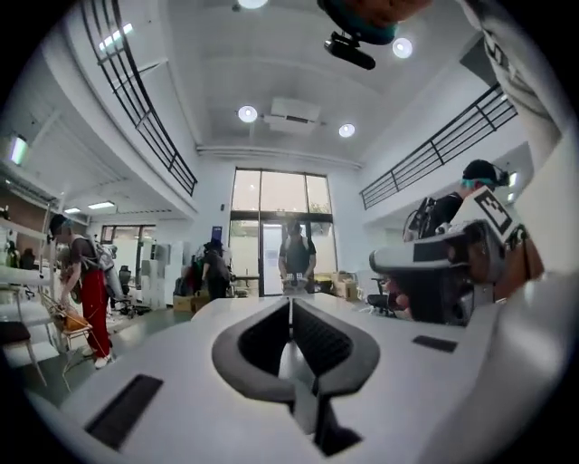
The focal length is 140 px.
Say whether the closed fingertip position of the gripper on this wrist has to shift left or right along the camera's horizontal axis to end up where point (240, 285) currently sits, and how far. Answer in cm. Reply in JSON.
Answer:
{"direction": "left", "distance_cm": 149.3}

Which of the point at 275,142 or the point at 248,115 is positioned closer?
the point at 248,115

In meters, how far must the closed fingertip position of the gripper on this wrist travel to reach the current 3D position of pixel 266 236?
4.38

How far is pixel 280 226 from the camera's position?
15.169 feet

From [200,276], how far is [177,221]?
1.97 metres

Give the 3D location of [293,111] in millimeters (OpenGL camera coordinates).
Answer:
(128, 3779, -3460)

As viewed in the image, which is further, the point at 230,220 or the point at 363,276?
the point at 230,220

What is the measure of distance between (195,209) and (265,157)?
10.076 feet

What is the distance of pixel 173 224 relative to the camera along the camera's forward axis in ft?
11.65

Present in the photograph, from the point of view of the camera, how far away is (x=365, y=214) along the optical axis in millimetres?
5239

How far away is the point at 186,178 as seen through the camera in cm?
342.0

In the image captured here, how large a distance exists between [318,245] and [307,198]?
185.0 cm

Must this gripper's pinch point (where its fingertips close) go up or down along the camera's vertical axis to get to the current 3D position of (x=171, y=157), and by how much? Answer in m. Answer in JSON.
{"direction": "up", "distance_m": 1.898}

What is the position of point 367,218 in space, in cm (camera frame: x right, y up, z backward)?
(316.9, 52.1, -508.8)

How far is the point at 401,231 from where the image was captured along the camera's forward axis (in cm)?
545.7

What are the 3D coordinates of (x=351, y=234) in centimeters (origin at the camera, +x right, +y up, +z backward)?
(234.5, -9.7, -491.0)

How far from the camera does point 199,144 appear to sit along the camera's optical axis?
384.0 cm

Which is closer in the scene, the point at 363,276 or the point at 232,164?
the point at 363,276

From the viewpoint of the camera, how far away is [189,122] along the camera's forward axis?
2973 mm

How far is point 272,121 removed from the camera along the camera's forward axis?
372.7 cm

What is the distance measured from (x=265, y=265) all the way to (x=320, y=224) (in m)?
2.49

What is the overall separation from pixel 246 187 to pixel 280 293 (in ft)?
12.49

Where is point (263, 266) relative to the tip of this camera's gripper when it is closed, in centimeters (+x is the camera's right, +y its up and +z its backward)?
(-81.3, -104.7, -404.8)

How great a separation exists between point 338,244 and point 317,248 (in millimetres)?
767

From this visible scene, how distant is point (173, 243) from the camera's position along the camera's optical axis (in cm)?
315.5
